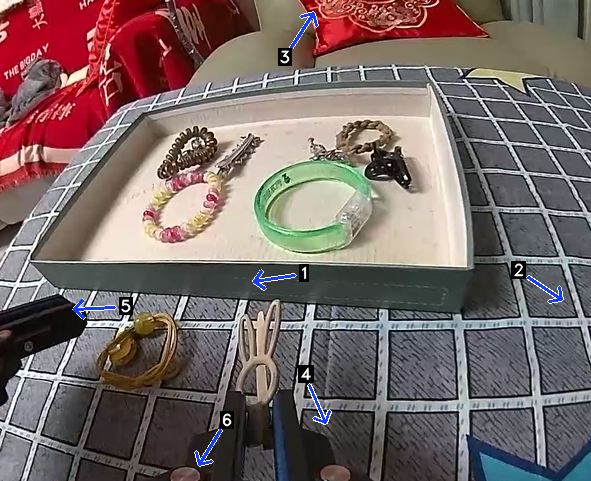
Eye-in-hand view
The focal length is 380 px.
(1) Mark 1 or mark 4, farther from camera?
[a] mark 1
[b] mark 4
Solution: a
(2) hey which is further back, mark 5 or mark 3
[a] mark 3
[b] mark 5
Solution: a
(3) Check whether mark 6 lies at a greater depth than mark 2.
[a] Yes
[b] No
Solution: b
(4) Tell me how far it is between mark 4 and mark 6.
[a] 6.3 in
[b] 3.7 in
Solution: b
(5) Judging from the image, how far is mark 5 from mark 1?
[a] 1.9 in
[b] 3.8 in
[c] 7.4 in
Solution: b
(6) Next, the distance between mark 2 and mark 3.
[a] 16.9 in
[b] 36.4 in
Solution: b
